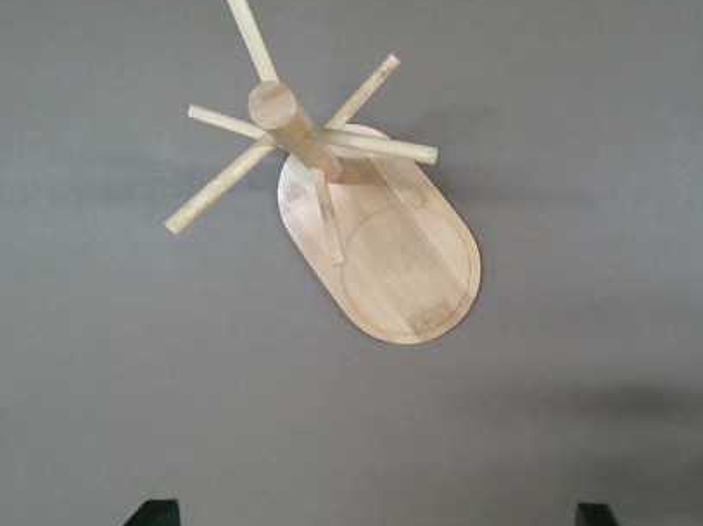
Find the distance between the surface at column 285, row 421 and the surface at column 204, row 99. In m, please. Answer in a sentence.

A string stretched from the surface at column 285, row 421 to the surface at column 204, row 99 would measure 0.310 m.

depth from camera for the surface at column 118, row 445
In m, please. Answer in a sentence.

Along the camera's viewing axis, the surface at column 118, row 445 is 0.650 m out.

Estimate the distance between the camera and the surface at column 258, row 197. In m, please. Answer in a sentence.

The depth at the surface at column 258, row 197 is 0.637 m.

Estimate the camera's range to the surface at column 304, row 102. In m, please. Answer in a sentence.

Seen from the camera, the surface at column 304, row 102 lies at a depth of 0.632 m.

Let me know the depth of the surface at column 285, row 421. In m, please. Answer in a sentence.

The picture puts the surface at column 285, row 421 at a depth of 0.640 m.

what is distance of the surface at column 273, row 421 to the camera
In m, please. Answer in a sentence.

The z-distance from the camera to the surface at column 273, row 421 is 0.641 m.

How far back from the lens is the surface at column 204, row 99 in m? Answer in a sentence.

In camera coordinates, the surface at column 204, row 99 has a depth of 0.637 m.

